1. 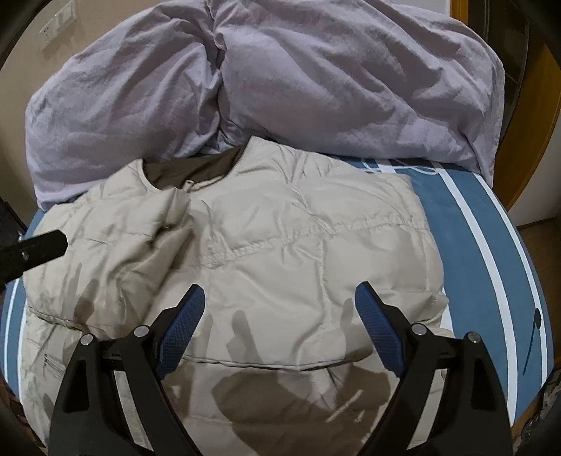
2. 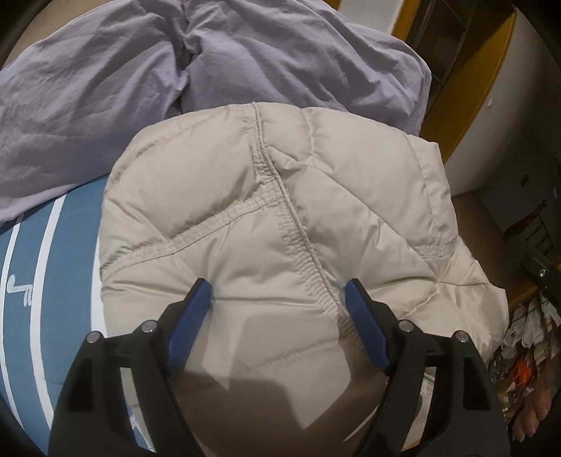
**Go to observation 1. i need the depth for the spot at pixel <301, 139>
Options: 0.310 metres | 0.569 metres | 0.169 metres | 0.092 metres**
0.310 metres

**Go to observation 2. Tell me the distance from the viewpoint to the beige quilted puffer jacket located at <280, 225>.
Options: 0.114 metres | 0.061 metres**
0.114 metres

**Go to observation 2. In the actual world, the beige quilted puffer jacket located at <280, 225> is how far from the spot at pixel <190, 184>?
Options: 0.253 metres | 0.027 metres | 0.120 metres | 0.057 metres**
0.057 metres

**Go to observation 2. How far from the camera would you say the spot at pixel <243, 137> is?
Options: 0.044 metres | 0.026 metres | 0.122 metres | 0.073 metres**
0.122 metres

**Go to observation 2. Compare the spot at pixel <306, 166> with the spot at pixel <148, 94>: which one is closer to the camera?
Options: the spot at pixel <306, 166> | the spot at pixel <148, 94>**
the spot at pixel <306, 166>

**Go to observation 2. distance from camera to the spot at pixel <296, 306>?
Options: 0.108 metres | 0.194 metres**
0.108 metres

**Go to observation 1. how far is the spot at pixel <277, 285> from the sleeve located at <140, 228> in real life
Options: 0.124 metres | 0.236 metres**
0.124 metres

